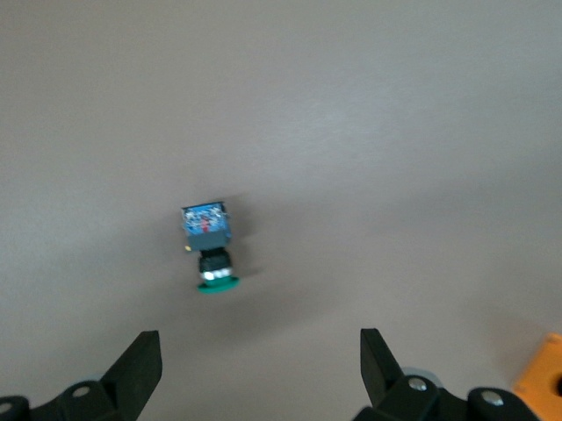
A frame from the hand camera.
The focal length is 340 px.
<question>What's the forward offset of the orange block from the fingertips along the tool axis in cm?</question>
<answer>13.7 cm</answer>
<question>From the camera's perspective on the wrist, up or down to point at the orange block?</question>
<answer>down</answer>
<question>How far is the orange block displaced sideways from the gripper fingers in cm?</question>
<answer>right by 25.1 cm</answer>
